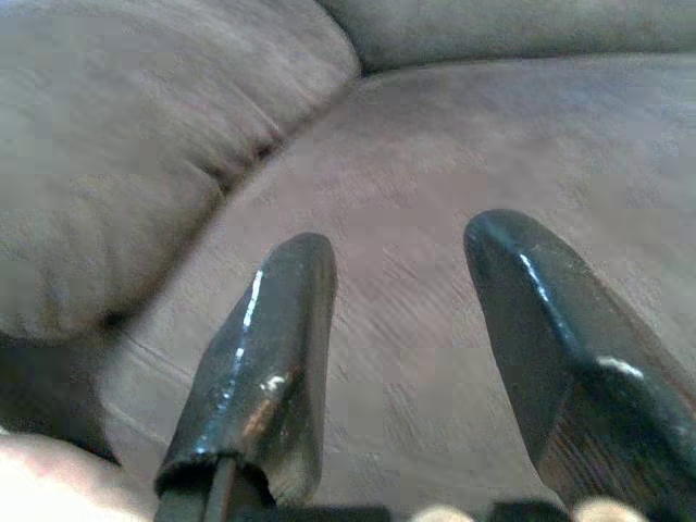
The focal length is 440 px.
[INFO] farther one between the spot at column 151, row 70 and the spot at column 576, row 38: the spot at column 576, row 38
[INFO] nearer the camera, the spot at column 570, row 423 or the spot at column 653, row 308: the spot at column 570, row 423
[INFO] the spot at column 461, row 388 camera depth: 8in
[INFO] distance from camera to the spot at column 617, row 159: 10in
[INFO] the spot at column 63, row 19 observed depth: 11in
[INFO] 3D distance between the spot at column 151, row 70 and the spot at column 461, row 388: 10in
